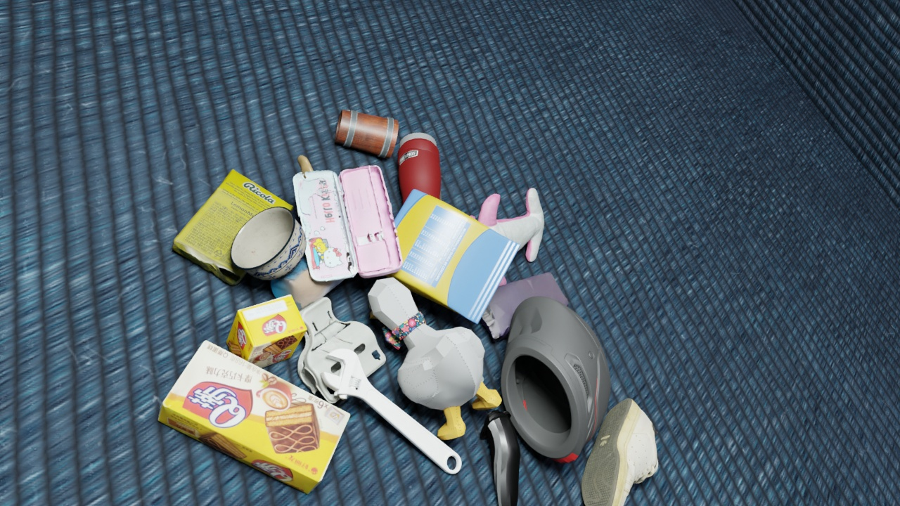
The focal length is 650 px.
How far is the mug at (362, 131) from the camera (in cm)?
129.7
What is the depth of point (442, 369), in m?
0.928
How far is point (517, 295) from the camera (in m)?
1.180
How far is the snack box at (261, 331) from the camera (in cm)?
93.5
